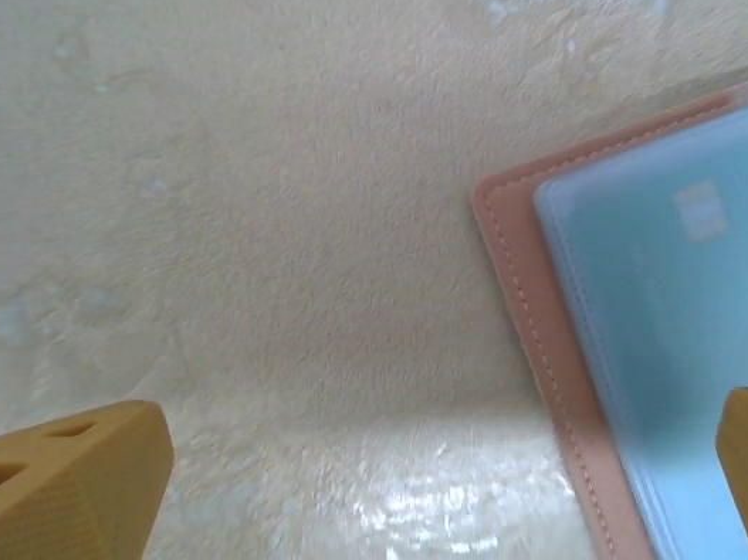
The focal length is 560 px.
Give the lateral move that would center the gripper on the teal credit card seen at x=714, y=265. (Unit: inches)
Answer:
right 2.2 inches
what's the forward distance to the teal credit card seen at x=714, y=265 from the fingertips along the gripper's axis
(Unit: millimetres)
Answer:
28 millimetres
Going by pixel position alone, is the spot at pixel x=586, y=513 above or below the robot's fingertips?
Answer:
below
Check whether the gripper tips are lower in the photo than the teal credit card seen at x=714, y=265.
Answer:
yes
